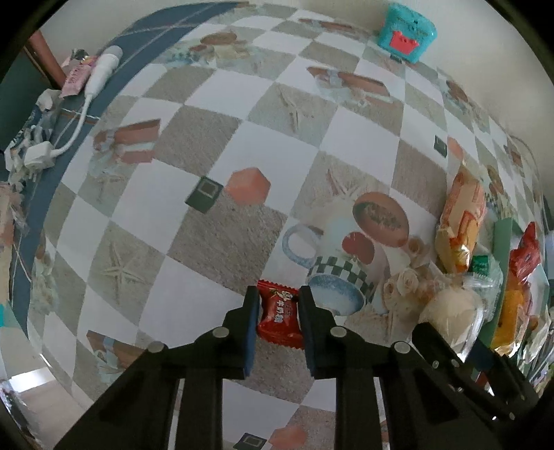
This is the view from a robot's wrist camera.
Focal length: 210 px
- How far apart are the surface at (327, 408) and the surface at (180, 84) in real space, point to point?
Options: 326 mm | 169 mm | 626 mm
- 326 mm
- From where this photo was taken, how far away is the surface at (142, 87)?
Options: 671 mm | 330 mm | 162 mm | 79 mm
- 162 mm
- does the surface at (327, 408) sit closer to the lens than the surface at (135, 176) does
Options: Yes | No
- Yes
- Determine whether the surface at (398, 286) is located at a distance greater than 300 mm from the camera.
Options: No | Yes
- No
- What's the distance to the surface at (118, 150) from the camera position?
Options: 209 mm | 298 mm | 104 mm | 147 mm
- 147 mm
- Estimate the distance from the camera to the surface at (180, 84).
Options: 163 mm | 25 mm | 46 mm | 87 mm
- 163 mm
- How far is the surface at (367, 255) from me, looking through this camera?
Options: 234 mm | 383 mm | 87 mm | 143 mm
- 143 mm
